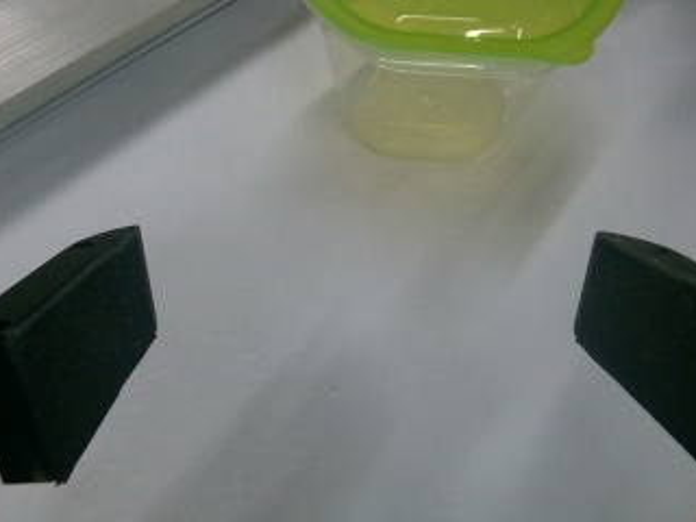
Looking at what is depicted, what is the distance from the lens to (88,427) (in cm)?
7.1

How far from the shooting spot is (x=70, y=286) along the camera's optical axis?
70 mm

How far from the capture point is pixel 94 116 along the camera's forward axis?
0.199 m

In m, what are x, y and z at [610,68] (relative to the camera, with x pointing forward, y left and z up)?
(0.223, -0.122, 0.090)

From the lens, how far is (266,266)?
0.536 feet

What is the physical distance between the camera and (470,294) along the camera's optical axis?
6.29 inches

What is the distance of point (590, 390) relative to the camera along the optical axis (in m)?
0.144

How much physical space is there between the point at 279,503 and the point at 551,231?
0.129 meters

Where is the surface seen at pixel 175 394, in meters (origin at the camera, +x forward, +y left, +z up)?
(0.140, 0.052, -0.040)

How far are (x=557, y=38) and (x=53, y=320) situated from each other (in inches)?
5.46

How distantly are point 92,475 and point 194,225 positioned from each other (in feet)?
0.282

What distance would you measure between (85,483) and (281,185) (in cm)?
11.6

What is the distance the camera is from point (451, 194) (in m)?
0.182

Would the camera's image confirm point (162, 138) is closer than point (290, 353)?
No

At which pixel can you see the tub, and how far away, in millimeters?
(460, 66), 134 millimeters

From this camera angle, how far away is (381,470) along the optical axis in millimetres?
131

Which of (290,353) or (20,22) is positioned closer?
(290,353)

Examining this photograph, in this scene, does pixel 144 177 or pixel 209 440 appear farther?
pixel 144 177
